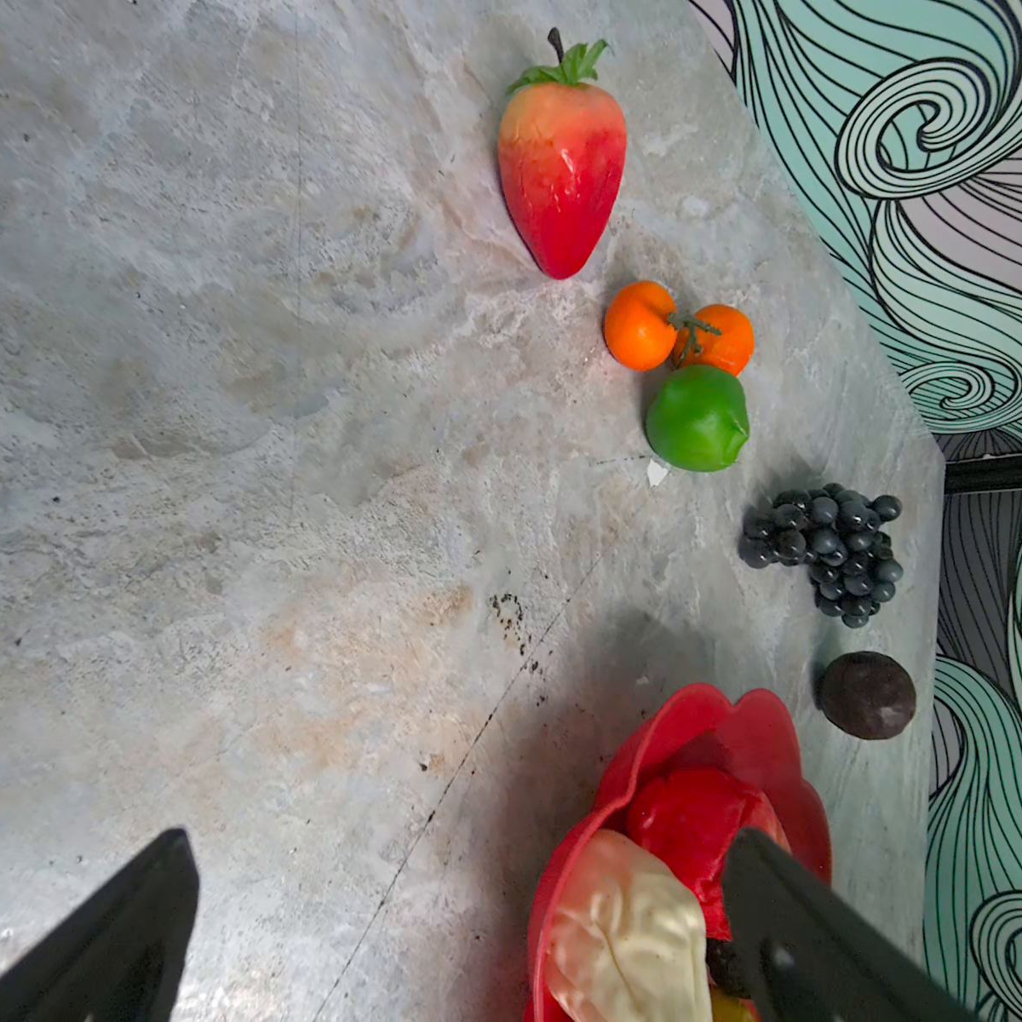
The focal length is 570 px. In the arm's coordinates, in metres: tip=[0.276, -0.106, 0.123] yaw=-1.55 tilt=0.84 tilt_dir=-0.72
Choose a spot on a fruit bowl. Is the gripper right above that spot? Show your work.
Fruit bowl: at (702, 729)
Going straight down, the gripper lands at: (236, 727)
Offset right in the image ≈ 0.223 m
Offset up in the image ≈ -0.024 m
Image right, in the arm's axes = (cos(yaw), sin(yaw)) = (cos(-1.55), sin(-1.55)) = (0.021, -1.000)
Image up, in the arm's axes = (-sin(yaw), cos(yaw)) = (1.000, 0.021)
Move = offset right × image right + offset up × image up = 0.223 × (0.021, -1.000) + (-0.024) × (1.000, 0.021) = (-0.019, -0.224) m
New position = tip + move = (0.276, -0.106) + (-0.019, -0.224) = (0.257, -0.330) m
Length of the move = √((-0.019)² + (-0.224)²) = 0.225 m
Lined up (within 0.02 m)? 0.225 ≥ 0.02, so no
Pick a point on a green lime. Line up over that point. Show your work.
Green lime: at (696, 416)
Going straight down, the gripper lands at: (236, 727)
Offset right in the image ≈ 0.222 m
Offset up in the image ≈ 0.127 m
Image right, in the arm's axes = (cos(yaw), sin(yaw)) = (cos(-1.55), sin(-1.55)) = (0.021, -1.000)
Image up, in the arm's axes = (-sin(yaw), cos(yaw)) = (1.000, 0.021)
Move = offset right × image right + offset up × image up = 0.222 × (0.021, -1.000) + 0.127 × (1.000, 0.021) = (0.132, -0.219) m
New position = tip + move = (0.276, -0.106) + (0.132, -0.219) = (0.408, -0.325) m
Length of the move = √(0.132² + (-0.219)²) = 0.256 m
Lined up before the move (within 0.02 m)? 0.256 ≥ 0.02, so no
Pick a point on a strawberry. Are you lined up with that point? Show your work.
Strawberry: at (565, 118)
Going straight down, the gripper lands at: (236, 727)
Offset right in the image ≈ 0.111 m
Offset up in the image ≈ 0.226 m
Image right, in the arm's axes = (cos(yaw), sin(yaw)) = (cos(-1.55), sin(-1.55)) = (0.021, -1.000)
Image up, in the arm's axes = (-sin(yaw), cos(yaw)) = (1.000, 0.021)
Move = offset right × image right + offset up × image up = 0.111 × (0.021, -1.000) + 0.226 × (1.000, 0.021) = (0.228, -0.106) m
New position = tip + move = (0.276, -0.106) + (0.228, -0.106) = (0.504, -0.212) m
Length of the move = √(0.228² + (-0.106)²) = 0.251 m
Lined up (within 0.02 m)? 0.251 ≥ 0.02, so no
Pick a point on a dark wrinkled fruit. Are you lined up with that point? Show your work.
Dark wrinkled fruit: at (866, 686)
Going straight down, the gripper lands at: (236, 727)
Offset right in the image ≈ 0.441 m
Offset up in the image ≈ -0.023 m, after correcting for the viewing angle (in raw pixels, the point is above the landing spot)
Image right, in the arm's axes = (cos(yaw), sin(yaw)) = (cos(-1.55), sin(-1.55)) = (0.021, -1.000)
Image up, in the arm's axes = (-sin(yaw), cos(yaw)) = (1.000, 0.021)
Move = offset right × image right + offset up × image up = 0.441 × (0.021, -1.000) + (-0.023) × (1.000, 0.021) = (-0.014, -0.441) m
New position = tip + move = (0.276, -0.106) + (-0.014, -0.441) = (0.262, -0.547) m
Length of the move = √((-0.014)² + (-0.441)²) = 0.441 m
Lined up (within 0.02 m)? 0.441 ≥ 0.02, so no
